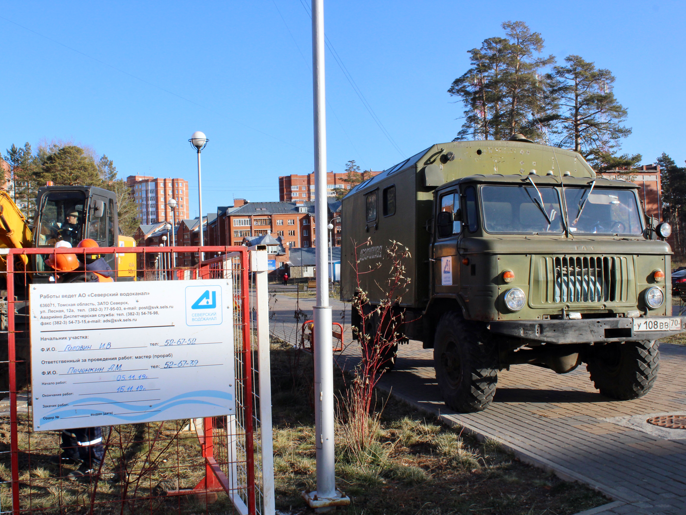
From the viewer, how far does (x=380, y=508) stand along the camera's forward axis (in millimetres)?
4112

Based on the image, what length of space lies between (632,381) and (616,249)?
160cm

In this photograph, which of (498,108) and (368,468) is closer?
(368,468)

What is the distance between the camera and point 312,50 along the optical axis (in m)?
4.34

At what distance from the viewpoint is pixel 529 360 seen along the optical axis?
6509 millimetres

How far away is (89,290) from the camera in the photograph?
10.8 ft

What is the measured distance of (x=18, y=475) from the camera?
345cm

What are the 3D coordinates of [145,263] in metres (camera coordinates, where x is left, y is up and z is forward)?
(1.47, -0.04, 4.23)

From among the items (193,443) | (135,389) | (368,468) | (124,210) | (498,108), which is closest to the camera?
(135,389)

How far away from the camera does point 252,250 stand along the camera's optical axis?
3.71 metres

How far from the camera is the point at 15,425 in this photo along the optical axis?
3285mm

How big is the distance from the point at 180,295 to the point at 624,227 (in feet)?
18.2

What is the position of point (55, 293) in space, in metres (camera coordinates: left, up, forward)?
(1.64, -0.21, 3.23)

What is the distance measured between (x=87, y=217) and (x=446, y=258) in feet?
24.3

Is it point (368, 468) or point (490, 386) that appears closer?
point (368, 468)

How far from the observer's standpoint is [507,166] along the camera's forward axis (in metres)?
7.78

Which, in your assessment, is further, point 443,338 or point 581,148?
point 581,148

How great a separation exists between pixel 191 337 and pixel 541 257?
4.02 m

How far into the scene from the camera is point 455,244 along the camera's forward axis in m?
6.67

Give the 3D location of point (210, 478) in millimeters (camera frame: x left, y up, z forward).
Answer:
(1054, -1760, 4525)

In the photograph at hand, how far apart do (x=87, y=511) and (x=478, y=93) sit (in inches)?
1222

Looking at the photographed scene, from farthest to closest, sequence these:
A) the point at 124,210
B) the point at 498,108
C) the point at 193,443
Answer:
the point at 124,210 → the point at 498,108 → the point at 193,443

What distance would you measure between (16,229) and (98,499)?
7.90 m
